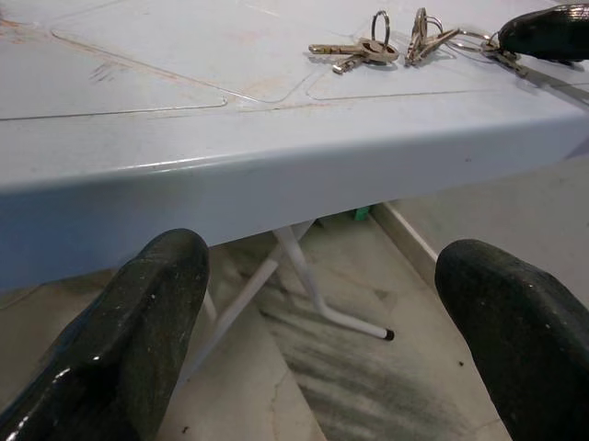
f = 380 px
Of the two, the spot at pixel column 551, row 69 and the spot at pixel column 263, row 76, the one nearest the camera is the spot at pixel column 263, row 76.
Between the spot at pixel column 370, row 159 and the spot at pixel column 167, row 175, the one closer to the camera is the spot at pixel column 167, row 175.
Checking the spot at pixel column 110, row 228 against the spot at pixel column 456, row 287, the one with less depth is the spot at pixel column 456, row 287.
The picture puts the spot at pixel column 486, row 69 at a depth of 248 millimeters.
